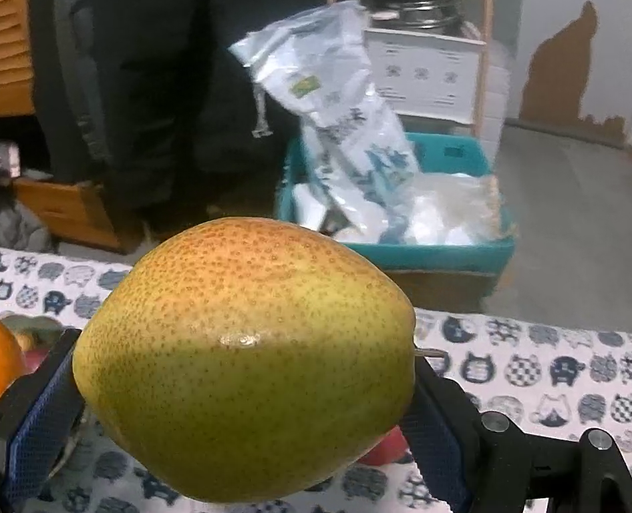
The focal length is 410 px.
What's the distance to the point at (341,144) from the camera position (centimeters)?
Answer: Approx. 55.9 centimeters
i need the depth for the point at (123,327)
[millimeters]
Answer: Approx. 77 millimeters
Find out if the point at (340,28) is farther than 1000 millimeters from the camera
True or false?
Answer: False
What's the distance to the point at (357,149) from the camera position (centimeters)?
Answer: Approx. 57.9 centimeters
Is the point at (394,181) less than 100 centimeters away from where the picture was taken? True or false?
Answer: True
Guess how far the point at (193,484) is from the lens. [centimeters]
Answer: Approx. 7.6 centimeters
